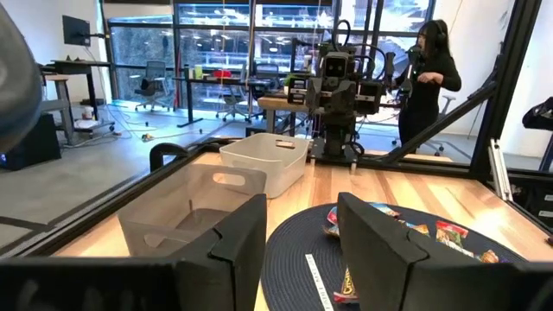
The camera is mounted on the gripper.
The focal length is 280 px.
[request] How far from the tips of my gripper is the white strip near (325, 296) in centimeters? Round it. Number only.
[reply] 26
